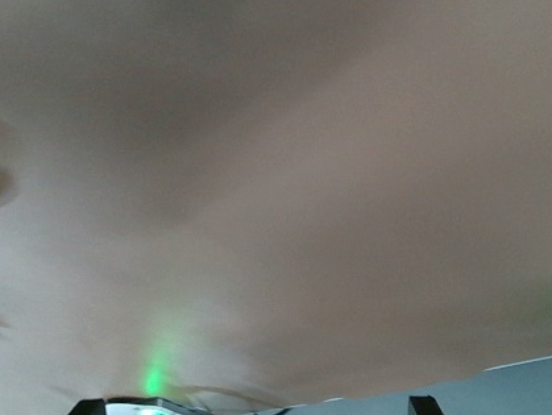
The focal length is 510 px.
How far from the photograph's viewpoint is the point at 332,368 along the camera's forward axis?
828 mm

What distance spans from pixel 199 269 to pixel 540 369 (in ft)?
1.841

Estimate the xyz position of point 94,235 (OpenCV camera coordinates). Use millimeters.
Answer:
(-186, 29, 528)

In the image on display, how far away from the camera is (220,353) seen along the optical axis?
79.2 centimetres

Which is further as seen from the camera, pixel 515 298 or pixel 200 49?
pixel 515 298

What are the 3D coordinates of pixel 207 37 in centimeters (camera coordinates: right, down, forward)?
(-4.3, -10.8, 32.8)

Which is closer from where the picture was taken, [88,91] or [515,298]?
[88,91]

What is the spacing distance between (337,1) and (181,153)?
181 mm

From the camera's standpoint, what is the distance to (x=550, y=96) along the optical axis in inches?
13.77

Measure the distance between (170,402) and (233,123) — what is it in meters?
0.832

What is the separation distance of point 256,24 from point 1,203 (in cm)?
32.2

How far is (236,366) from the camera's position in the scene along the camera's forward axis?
0.841 metres

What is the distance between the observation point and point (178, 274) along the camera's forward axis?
0.589 meters

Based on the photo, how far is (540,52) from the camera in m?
0.321

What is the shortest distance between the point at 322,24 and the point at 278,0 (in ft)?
0.101

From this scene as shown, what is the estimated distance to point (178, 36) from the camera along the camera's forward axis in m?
0.329

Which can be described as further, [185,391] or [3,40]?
[185,391]

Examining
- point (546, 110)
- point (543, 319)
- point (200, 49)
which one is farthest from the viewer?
point (543, 319)

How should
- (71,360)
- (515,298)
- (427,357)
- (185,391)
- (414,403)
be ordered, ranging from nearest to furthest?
(414,403) → (515,298) → (427,357) → (71,360) → (185,391)

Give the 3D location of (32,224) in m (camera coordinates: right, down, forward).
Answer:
(-0.245, 0.017, 0.518)

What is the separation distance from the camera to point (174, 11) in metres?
0.315

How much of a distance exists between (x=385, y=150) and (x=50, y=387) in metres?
0.886

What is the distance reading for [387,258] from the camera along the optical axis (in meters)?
0.537
